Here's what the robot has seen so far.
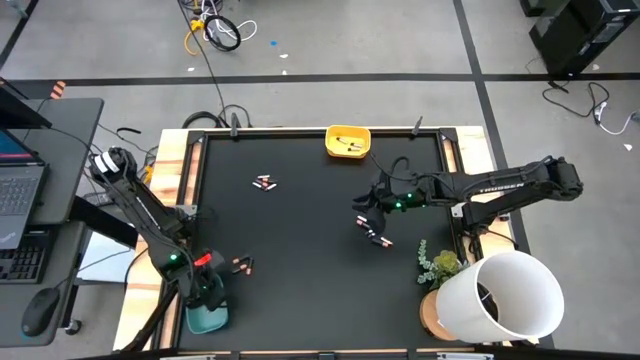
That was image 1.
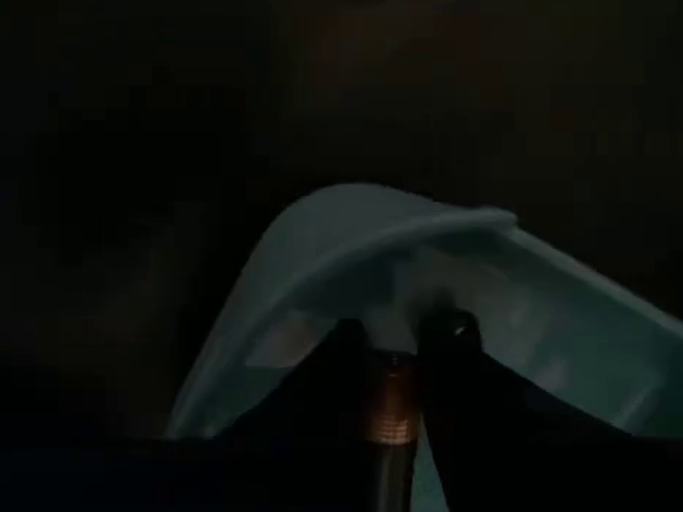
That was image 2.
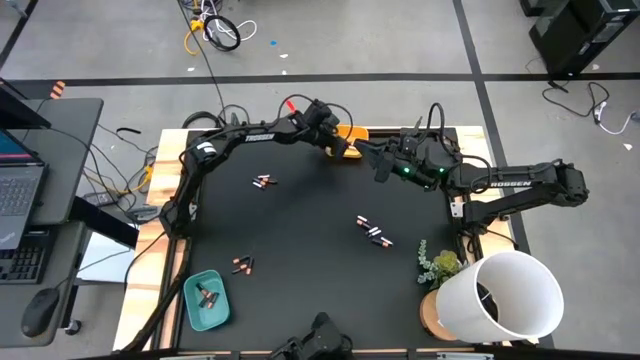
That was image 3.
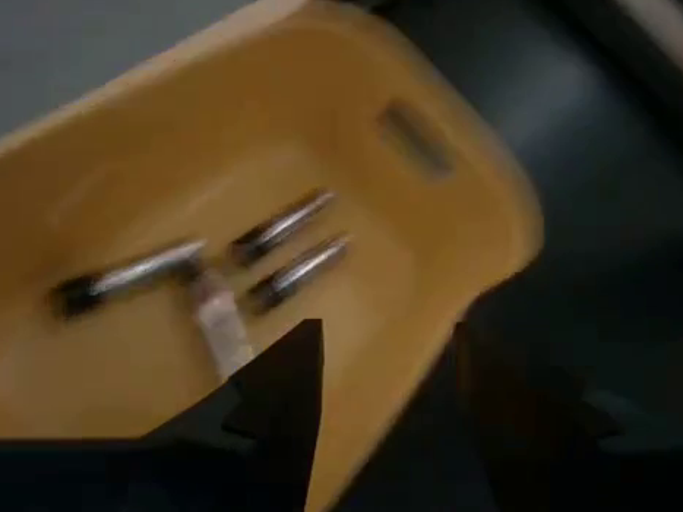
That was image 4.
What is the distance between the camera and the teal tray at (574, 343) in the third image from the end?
Around 14.4cm

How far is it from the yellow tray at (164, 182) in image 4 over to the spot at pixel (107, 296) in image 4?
Around 4.0cm

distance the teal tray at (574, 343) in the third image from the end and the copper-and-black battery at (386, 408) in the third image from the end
Around 7.8cm

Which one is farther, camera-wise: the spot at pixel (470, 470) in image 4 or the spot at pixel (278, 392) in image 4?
The spot at pixel (470, 470) in image 4

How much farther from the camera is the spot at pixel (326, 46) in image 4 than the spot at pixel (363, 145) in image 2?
4.4cm

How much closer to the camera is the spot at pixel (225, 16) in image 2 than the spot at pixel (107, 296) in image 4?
4.4cm

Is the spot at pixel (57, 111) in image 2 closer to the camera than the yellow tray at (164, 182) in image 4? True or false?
True

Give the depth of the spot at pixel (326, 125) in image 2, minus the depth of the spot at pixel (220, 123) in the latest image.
-4.2cm

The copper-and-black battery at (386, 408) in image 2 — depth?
Around 9.6cm

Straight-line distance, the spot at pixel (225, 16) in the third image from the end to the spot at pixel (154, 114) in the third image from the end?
Around 2.6cm

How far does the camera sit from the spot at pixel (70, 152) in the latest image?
Around 11.2cm

